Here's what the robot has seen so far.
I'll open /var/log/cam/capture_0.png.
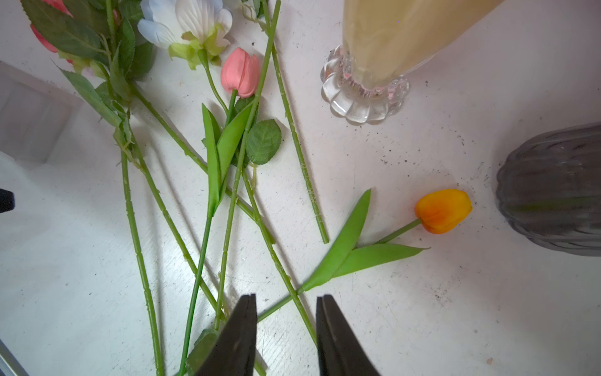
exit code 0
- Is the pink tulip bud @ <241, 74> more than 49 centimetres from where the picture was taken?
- no
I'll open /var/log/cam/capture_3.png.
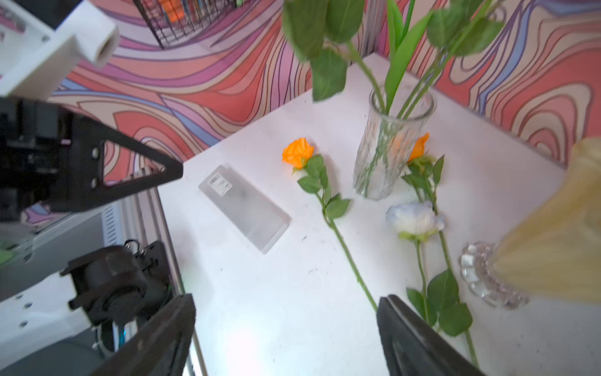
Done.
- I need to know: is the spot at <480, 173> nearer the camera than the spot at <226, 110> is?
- yes
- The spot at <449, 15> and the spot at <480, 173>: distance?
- 33.6 centimetres
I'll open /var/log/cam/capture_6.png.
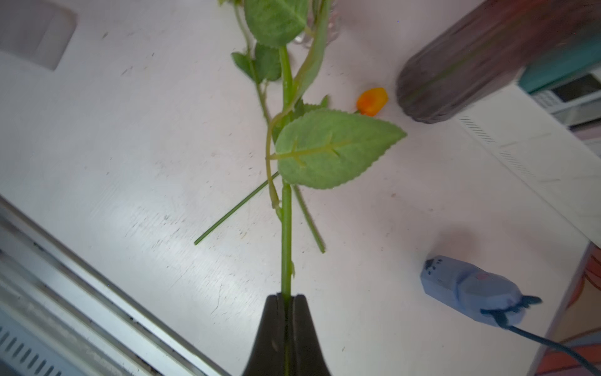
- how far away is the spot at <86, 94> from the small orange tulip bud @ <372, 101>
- 40.0 centimetres
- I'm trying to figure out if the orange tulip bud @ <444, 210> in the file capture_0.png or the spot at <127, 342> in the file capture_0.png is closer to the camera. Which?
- the orange tulip bud @ <444, 210> in the file capture_0.png
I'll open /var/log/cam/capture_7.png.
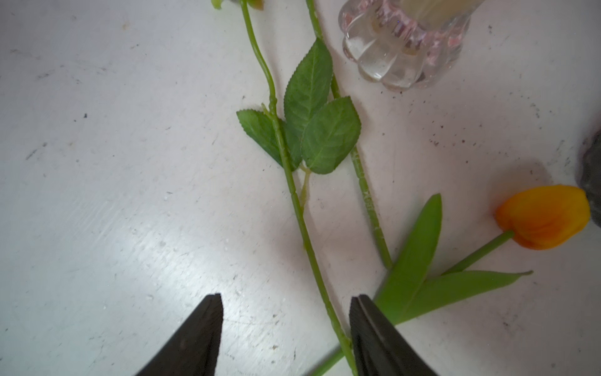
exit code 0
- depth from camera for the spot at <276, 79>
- 15.8 centimetres
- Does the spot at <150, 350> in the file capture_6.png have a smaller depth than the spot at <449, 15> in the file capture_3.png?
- no
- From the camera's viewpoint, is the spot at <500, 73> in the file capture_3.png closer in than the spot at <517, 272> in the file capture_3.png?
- no
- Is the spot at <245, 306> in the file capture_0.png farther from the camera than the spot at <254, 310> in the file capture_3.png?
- no
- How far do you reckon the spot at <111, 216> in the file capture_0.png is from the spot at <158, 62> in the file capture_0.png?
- 17.5 centimetres
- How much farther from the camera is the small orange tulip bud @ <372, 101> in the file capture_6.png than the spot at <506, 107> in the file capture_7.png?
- 14.1 centimetres
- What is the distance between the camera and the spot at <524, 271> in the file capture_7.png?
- 15.7 centimetres
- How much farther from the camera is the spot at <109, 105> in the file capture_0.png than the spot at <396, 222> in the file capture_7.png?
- 4.8 centimetres
